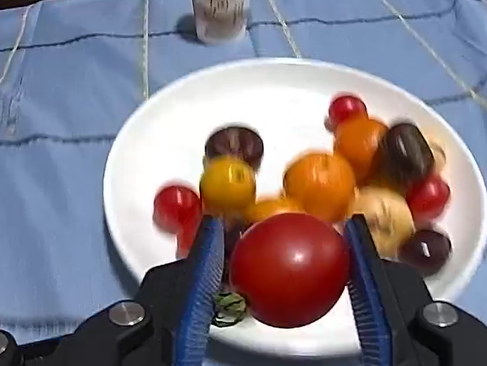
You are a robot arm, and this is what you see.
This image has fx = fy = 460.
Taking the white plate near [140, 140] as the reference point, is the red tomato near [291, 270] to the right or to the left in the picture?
right
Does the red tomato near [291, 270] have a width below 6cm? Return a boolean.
True
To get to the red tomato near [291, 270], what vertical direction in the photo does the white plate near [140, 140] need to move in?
down
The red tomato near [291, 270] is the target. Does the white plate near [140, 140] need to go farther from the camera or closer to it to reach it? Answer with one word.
closer
